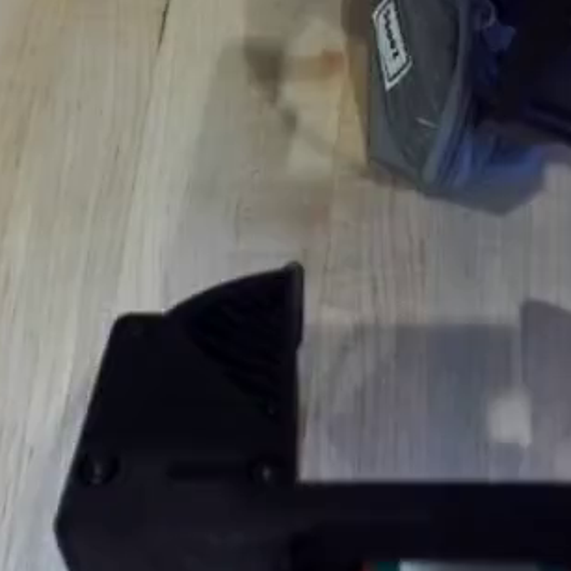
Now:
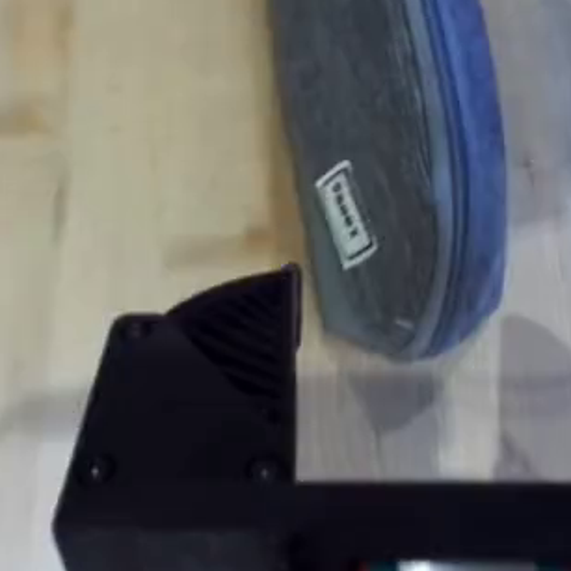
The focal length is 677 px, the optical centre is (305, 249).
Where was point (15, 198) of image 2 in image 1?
[126, 10]
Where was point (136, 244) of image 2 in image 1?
[226, 57]
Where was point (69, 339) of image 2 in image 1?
[163, 132]
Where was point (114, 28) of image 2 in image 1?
out of view
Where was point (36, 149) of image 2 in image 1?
out of view
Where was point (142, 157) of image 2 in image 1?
out of view
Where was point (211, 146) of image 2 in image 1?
out of view
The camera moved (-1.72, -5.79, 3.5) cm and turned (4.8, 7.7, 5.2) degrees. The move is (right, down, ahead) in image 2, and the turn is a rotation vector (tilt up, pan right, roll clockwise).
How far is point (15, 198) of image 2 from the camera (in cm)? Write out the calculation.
In image 1: (126, 10)
Lens distortion: small
Without the rotation = (126, 10) rotated by (-4.8, -7.7, -5.2) degrees = (11, 84)
Disparity in y = 84 − 198 = -114 px
Pixels from centre = 84 − 249 = -165 px
Depth = (focal length × move down − pixels from centre × move ahead) ÷ disparity = (677 × (-5.79) − (-165) × 3.5) ÷ (-114) = (-3919.83 − (-577.5)) ÷ (-114) = -3342.33 ÷ (-114) = 29.3 cm
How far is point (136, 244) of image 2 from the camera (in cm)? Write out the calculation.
In image 1: (226, 57)
Lens distortion: small
Without the rotation = (226, 57) rotated by (-4.8, -7.7, -5.2) degrees = (119, 125)
Disparity in y = 125 − 244 = -119 px
Pixels from centre = 125 − 249 = -124 px
Depth = (focal length × move down − pixels from centre × move ahead) ÷ disparity = (677 × (-5.79) − (-124) × 3.5) ÷ (-119) = (-3919.83 − (-434)) ÷ (-119) = -3485.83 ÷ (-119) = 29.3 cm
